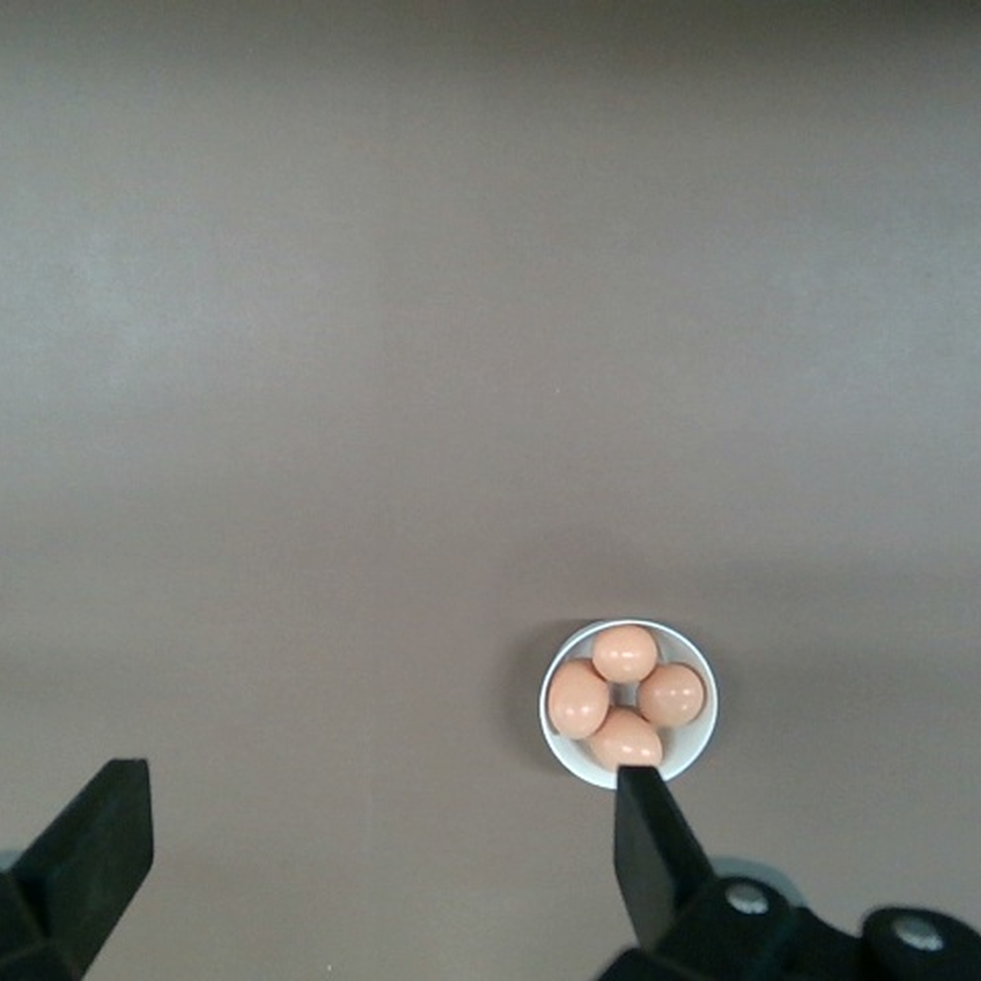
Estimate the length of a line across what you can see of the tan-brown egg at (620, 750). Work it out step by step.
Physical span: about 4.1 cm
Opposite edges: (604, 767), (647, 724)
Span in pixels = sqrt((647 - 604)^2 + (767 - 724)^2) = 61 px
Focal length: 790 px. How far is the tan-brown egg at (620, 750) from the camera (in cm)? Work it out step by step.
Distance = focal length * physical span / span in pixels = 790 * 4.1 / 61 = 53.1 cm
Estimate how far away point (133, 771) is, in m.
0.141
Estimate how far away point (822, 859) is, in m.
0.587
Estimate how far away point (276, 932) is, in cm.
60.2
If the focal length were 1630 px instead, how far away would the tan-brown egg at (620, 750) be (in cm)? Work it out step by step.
Distance = focal length * physical span / span in pixels = 1630 * 4.1 / 61 = 109.6 cm
